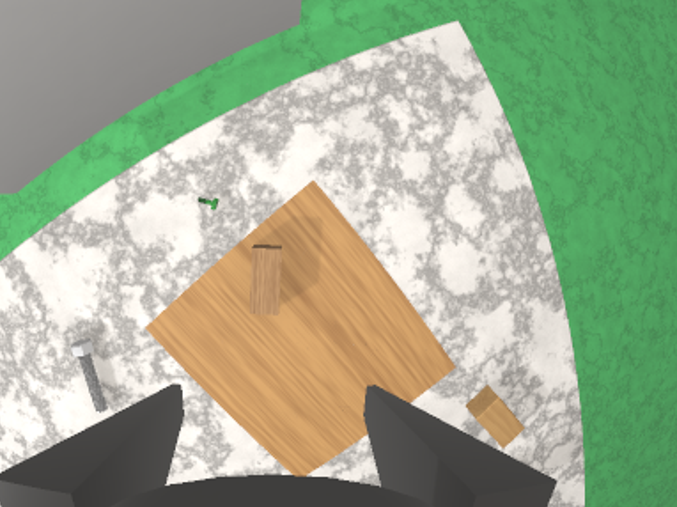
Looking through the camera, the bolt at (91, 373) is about 15 in away.
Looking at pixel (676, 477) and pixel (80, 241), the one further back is pixel (676, 477).
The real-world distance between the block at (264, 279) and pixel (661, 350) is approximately 75 in.
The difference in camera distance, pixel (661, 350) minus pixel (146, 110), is 15 in.
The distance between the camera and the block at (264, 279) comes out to 15 in.
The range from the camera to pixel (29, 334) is 15 in.
